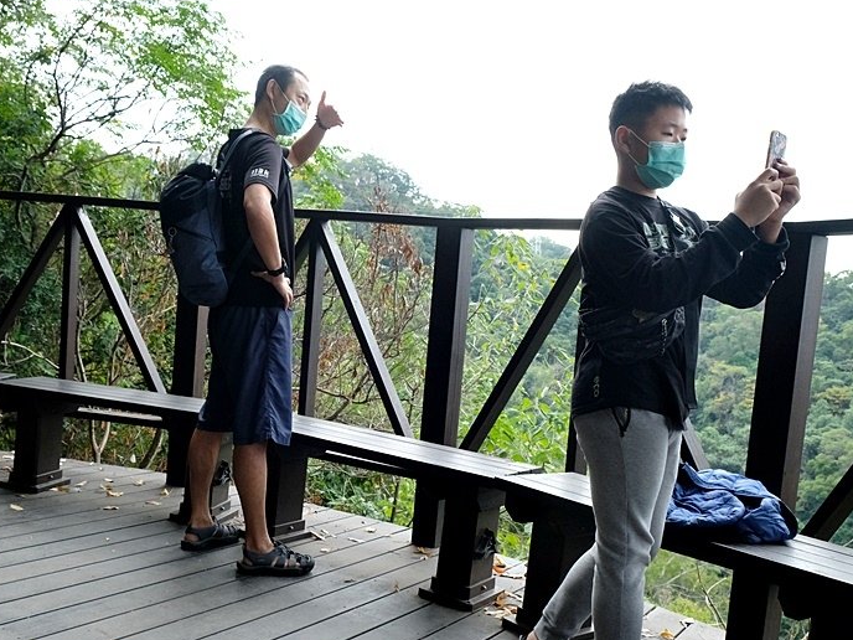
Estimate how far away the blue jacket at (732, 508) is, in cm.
207.6
